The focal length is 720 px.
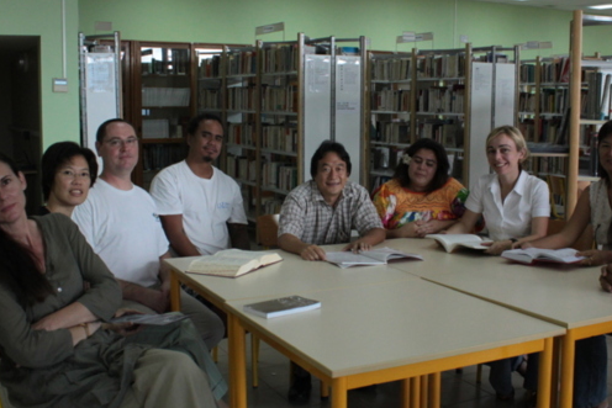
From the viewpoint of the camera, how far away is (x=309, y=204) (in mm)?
3684

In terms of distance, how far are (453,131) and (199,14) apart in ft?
16.8

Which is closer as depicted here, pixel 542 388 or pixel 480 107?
pixel 542 388

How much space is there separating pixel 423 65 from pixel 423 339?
20.3 ft

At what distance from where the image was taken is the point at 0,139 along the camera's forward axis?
33.2 feet

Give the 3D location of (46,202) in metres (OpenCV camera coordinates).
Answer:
(-1.16, -0.01, 3.32)

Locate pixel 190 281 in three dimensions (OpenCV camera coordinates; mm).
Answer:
(-453, 306, 2892)

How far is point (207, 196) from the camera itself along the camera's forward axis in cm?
392

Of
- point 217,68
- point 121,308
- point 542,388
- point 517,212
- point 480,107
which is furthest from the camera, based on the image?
point 217,68

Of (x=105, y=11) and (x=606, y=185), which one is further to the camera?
(x=105, y=11)

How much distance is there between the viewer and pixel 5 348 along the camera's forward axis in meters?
2.26

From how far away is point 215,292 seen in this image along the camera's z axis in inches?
104

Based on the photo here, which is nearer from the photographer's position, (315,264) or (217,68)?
(315,264)

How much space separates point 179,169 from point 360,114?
12.5 ft

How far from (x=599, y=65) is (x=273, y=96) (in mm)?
3955

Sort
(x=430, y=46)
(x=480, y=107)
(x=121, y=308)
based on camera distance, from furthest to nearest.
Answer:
(x=430, y=46)
(x=480, y=107)
(x=121, y=308)

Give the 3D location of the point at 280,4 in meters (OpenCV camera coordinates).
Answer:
(-0.40, -3.22, 11.51)

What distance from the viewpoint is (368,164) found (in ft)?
25.2

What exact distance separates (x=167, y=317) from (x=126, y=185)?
102 centimetres

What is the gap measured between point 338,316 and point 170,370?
1.78 ft

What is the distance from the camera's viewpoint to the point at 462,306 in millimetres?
2441

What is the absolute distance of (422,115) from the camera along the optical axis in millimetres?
8018

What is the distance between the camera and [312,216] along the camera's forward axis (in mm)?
3704
